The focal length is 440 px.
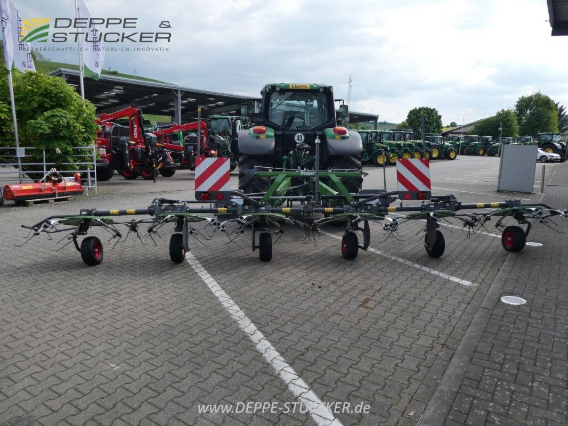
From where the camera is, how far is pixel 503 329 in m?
3.90

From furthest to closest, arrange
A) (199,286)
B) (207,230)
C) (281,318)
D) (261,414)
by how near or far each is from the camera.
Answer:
(207,230)
(199,286)
(281,318)
(261,414)

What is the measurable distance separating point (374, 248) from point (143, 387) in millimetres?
4555

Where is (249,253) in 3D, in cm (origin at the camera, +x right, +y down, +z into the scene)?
(-51, 61, 651)

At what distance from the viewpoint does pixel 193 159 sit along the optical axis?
17766 millimetres

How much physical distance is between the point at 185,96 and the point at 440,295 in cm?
3266

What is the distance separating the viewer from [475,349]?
3543 millimetres

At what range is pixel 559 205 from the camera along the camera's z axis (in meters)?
11.4

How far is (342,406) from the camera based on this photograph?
2.88 meters

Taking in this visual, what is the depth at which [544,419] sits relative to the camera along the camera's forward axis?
268 cm

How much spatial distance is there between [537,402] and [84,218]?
533 cm

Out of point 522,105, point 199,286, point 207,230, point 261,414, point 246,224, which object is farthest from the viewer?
point 522,105

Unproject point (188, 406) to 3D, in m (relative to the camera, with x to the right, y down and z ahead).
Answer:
(-0.63, 1.27, 2.86)

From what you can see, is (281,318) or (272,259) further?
(272,259)

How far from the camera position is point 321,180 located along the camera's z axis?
8.03m

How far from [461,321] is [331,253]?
2633mm

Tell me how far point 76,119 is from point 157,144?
248 inches

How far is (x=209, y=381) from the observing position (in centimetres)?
316

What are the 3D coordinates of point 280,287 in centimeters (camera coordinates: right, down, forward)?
(-5, 86, 508)

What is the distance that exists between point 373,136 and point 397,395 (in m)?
26.3

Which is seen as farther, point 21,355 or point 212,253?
point 212,253

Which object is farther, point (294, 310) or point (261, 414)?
point (294, 310)

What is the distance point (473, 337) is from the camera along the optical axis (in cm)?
375
